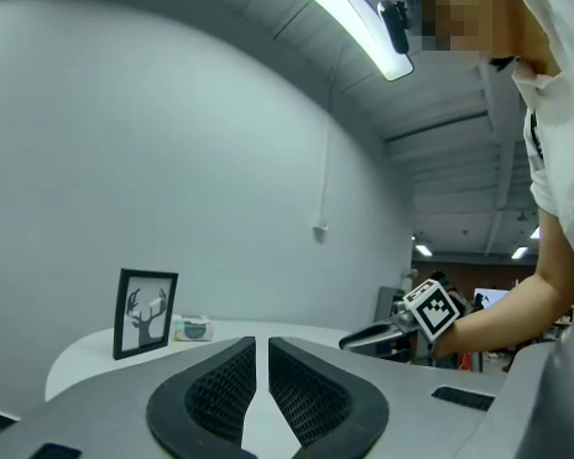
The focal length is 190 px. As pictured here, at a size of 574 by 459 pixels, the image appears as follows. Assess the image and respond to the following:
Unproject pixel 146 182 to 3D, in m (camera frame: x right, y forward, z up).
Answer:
(-0.508, 0.570, 0.185)

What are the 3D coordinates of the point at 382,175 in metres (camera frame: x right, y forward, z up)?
(1.008, 1.881, 0.575)

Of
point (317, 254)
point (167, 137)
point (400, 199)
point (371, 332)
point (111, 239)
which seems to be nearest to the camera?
point (371, 332)

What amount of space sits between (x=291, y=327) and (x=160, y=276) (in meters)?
0.685

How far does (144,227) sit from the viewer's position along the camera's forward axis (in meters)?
0.556

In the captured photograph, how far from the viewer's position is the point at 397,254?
205.7cm

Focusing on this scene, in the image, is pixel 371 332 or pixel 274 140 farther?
pixel 274 140

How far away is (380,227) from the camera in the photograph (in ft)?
5.727

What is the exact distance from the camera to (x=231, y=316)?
2.456 feet

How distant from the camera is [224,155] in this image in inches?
30.77

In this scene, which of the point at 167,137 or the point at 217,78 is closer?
the point at 167,137

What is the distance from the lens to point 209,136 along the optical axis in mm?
740

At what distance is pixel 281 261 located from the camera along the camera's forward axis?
0.948m

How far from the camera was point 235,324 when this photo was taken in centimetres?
69.8

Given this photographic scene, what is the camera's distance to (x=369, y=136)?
175.8cm

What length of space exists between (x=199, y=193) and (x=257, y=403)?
71.4 centimetres

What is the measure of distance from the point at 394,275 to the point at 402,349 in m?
2.060

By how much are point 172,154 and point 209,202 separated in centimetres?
24.7

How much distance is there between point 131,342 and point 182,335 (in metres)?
0.162

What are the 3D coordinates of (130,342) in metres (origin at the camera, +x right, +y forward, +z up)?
(-0.334, 0.278, -0.242)

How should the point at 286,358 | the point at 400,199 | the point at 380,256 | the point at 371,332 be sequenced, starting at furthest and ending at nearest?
the point at 400,199 > the point at 380,256 > the point at 371,332 > the point at 286,358

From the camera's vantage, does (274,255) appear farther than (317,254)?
No

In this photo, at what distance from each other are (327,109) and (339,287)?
1.324 m
